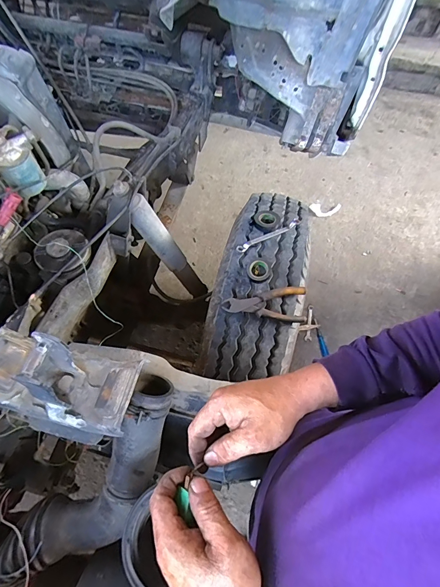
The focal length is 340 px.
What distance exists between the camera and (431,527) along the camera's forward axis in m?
0.198

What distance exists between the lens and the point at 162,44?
974 mm

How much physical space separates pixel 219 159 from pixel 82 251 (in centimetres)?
116.2

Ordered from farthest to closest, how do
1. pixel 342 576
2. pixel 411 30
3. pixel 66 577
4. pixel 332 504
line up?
pixel 411 30, pixel 66 577, pixel 332 504, pixel 342 576

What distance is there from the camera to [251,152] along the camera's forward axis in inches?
66.50

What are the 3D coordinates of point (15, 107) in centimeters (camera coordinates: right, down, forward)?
(-45.6, -41.6, 75.3)

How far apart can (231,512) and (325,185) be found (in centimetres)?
146.2

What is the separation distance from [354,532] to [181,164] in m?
1.138

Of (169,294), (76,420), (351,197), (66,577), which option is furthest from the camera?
(351,197)

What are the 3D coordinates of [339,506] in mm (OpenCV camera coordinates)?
(91, 162, 256)

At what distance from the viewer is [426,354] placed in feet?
1.172

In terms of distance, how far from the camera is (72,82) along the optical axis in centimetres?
113.9

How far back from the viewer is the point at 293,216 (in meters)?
0.784

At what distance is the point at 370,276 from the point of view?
4.941 ft

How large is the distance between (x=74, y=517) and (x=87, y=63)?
125.6 cm

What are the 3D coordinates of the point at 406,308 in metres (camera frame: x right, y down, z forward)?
(0.786, 0.063, 1.421)

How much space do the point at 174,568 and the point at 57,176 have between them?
2.693 feet

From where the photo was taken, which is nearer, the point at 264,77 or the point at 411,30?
the point at 264,77

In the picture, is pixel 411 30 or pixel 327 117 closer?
pixel 327 117

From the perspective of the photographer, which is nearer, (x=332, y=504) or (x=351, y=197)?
(x=332, y=504)

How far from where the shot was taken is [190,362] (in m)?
1.096

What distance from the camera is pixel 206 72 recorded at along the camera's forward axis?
112.5 cm

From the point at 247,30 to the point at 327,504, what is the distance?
92.0cm
